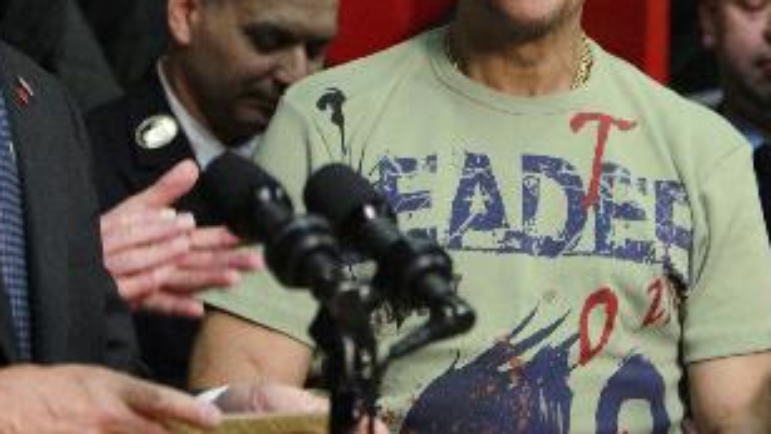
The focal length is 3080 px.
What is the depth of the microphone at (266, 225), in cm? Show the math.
Edges: (212, 161), (350, 290)
Real size parallel to the image plane ≈ 16.0 cm
Size in the image = √((350 − 212)² + (290 − 161)²) = 189 px
Depth = focal length × real size ÷ size in the image = 3080 × 16.0 ÷ 189 = 260.7 cm
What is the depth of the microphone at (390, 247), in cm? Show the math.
Edges: (320, 168), (461, 333)
Real size parallel to the image plane ≈ 18.5 cm
Size in the image = √((461 − 320)² + (333 − 168)²) = 217 px
Depth = focal length × real size ÷ size in the image = 3080 × 18.5 ÷ 217 = 262.6 cm
